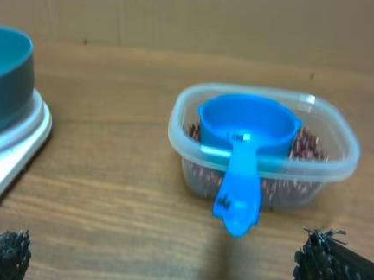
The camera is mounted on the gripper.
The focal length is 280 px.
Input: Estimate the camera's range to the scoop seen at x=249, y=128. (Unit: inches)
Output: 11.9 inches.
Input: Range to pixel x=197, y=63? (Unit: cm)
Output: 53.2 centimetres.
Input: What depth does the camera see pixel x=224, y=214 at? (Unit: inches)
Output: 6.4 inches.
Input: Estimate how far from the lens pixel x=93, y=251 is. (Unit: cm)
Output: 22.1 centimetres.
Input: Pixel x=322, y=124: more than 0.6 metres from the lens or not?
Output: No.
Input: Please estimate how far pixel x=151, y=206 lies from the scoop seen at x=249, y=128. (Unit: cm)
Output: 13.1 centimetres.
